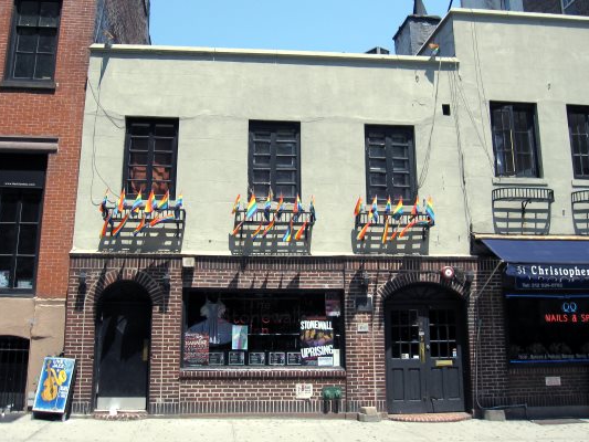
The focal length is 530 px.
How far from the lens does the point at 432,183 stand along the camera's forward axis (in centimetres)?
1108

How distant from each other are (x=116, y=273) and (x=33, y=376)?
235cm

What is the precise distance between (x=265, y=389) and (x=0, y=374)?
16.2 ft

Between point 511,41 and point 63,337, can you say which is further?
point 511,41

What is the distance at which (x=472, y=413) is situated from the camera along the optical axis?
10.3m

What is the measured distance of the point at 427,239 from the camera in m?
10.8

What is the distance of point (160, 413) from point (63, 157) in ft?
17.2

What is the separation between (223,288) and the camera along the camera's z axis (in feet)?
33.3

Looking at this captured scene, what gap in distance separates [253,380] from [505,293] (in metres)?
5.31

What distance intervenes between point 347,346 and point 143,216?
4.64 m

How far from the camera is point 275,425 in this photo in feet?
30.4

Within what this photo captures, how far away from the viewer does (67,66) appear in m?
10.7

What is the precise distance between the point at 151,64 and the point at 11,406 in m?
7.15

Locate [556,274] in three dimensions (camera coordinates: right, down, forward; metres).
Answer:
(4.87, 1.00, 10.03)

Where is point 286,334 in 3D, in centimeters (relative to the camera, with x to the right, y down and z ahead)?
(-15, 223, 1042)

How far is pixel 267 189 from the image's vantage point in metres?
10.8

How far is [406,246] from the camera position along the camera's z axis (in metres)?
10.8

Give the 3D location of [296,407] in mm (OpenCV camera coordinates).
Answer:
(39, 3482, 9920)

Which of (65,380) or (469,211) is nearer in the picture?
(65,380)

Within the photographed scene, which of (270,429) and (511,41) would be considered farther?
(511,41)

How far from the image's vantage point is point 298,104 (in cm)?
1106
